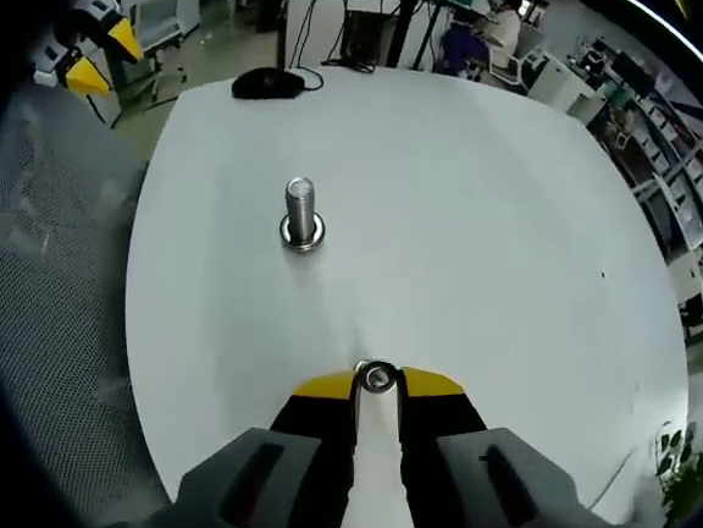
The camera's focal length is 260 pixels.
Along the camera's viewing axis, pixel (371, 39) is 1622 millimetres out.
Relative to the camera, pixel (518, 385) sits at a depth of 182 millimetres.
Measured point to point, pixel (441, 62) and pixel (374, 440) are 2378 millimetres apart.
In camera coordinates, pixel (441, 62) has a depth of 1555 millimetres.
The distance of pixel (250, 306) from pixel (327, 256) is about 75 millimetres.
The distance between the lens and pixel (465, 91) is 397 millimetres.
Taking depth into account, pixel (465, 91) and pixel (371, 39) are 2029 millimetres apart.
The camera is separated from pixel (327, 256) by 214 millimetres.
